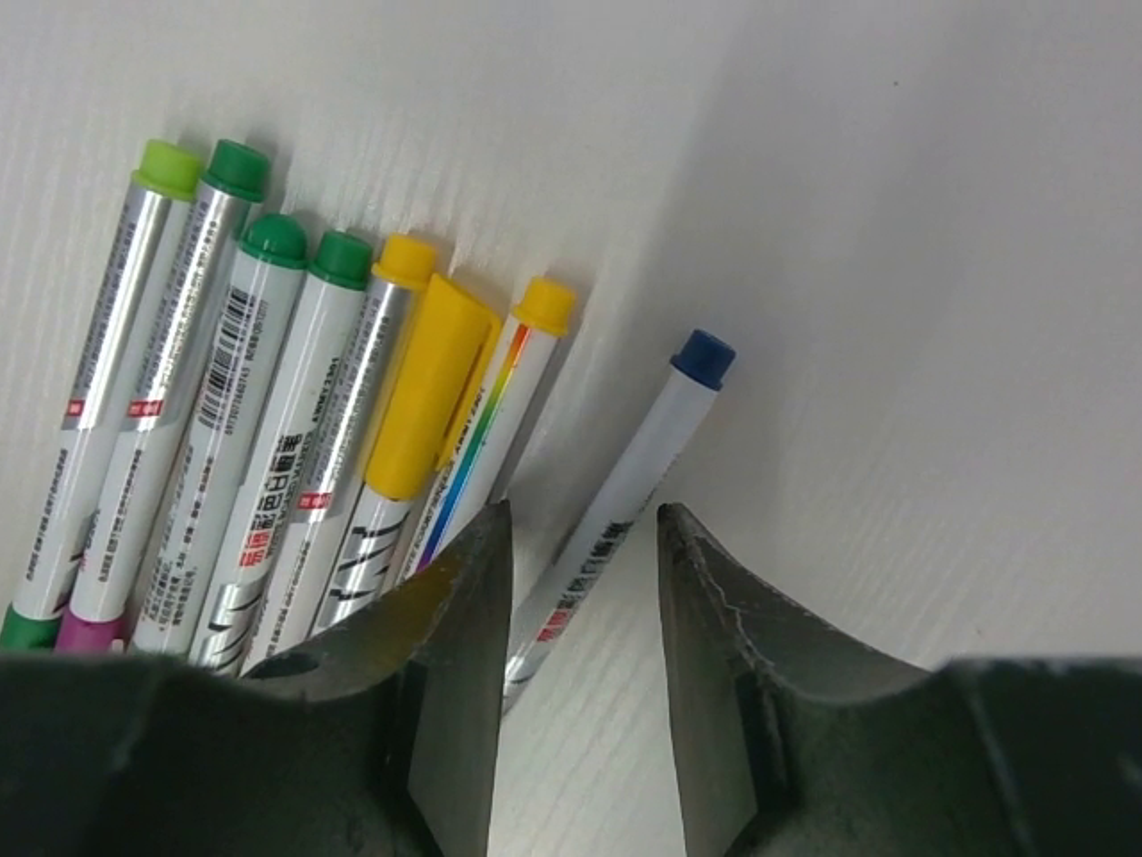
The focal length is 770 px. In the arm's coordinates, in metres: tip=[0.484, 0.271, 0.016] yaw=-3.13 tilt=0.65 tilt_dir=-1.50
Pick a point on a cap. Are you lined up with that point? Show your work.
Cap: at (168, 174)
Spot straight below the gripper: (584, 518)
Error right in the picture ≈ -0.072 m
Error up in the picture ≈ 0.064 m
Picture right, in the arm's axes = (cos(yaw), sin(yaw)) = (cos(-3.13), sin(-3.13)) = (-1.000, -0.012)
Picture up, in the arm's axes = (-sin(yaw), cos(yaw)) = (0.012, -1.000)
Move = error right * picture right + error up * picture up = -0.072 * (-1.000, -0.012) + 0.064 * (0.012, -1.000) = (0.073, -0.063) m
Goal = tip + move = (0.484, 0.271) + (0.073, -0.063) = (0.557, 0.208) m
Distance to move = sqrt(0.073^2 + (-0.063)^2) = 0.096 m
Lined up (within 0.02 m)? 0.096 >= 0.02, so no
